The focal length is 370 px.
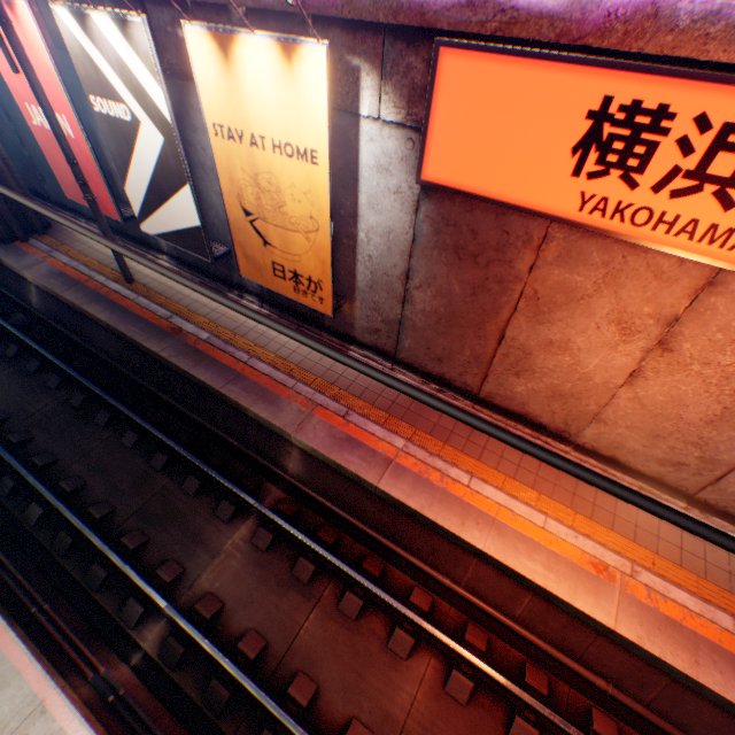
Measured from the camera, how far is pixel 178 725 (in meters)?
5.25

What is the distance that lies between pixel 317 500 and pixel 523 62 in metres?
7.76

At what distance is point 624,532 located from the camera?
628cm

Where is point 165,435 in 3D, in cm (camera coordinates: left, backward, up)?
(445, -812, -151)

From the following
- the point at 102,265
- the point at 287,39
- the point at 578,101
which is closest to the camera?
the point at 578,101

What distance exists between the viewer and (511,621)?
20.1 ft

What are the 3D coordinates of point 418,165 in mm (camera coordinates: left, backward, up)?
(-756, -5438, 2982)

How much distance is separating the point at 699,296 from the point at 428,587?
6.24 meters

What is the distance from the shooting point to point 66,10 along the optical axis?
21.6ft

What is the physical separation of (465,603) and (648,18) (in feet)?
27.1

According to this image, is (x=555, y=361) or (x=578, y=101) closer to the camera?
(x=578, y=101)

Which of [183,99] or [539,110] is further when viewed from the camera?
[183,99]

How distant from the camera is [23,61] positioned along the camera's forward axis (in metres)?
6.89

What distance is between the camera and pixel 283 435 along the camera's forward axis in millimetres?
7629

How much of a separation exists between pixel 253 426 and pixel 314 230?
4.35 metres

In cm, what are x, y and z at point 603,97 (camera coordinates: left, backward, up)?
(-254, -395, 291)

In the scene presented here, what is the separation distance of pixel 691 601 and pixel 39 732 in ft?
29.3

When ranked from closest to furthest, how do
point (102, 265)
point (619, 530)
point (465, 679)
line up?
point (465, 679) < point (619, 530) < point (102, 265)

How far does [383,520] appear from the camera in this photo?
7070 millimetres

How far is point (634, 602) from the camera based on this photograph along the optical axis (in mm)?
5570

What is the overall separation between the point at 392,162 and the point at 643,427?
6.04m

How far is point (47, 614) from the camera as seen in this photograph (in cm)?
577
